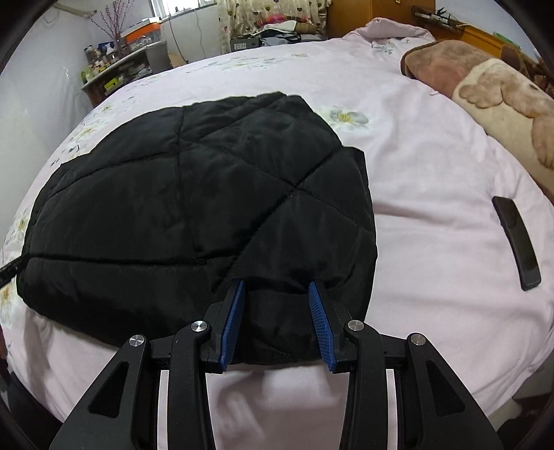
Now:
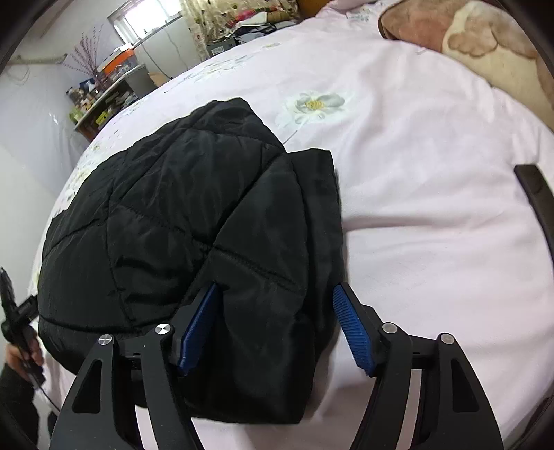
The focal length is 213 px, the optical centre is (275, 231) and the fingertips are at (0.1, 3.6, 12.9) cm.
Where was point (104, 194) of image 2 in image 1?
[169, 134]
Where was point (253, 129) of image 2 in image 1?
[320, 123]
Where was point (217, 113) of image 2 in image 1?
[288, 103]
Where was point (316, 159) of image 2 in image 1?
[358, 155]
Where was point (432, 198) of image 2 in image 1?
[430, 202]
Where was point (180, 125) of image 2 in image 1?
[250, 102]
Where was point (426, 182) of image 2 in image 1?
[426, 192]
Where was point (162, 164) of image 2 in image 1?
[241, 125]
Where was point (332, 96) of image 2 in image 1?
[359, 114]
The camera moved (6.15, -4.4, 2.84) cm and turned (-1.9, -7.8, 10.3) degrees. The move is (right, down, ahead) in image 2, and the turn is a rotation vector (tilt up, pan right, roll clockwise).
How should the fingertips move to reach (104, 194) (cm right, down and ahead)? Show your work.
In image 1: (169, 134)
Lens distortion: too large to triangulate
Depth ≈ 13.6 cm
Right of the camera ≈ -14.6 cm
Down from the camera ≈ -3.2 cm
From the fingertips = (right, down, depth) - fingertips = (-14.6, -3.2, 13.6) - (0.1, 3.6, 12.9) = (-14.7, -6.8, 0.7) cm
Between the fingers? no
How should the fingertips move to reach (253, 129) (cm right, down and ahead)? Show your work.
In image 1: (320, 123)
Lens distortion: noticeable, but triangulation still works here
Without the rotation = (320, 123) rotated by (1.9, 7.8, -10.3) degrees = (330, 101)
Disparity in x = 330 - 253 = 77 px
Pixels from centre = 330 - 275 = 55 px
Depth = (focal length · move right - pixels from centre · move ahead) / disparity = (213 · 6.15 - 55 · 2.84) / 77 = (1309.95 - 156.2) / 77 = 1153.75 / 77 = 15.0 cm
Right of the camera ≈ -1.6 cm
Down from the camera ≈ -7.9 cm
From the fingertips = (right, down, depth) - fingertips = (-1.6, -7.9, 15.0) - (0.1, 3.6, 12.9) = (-1.7, -11.5, 2.1) cm
Between the fingers? no
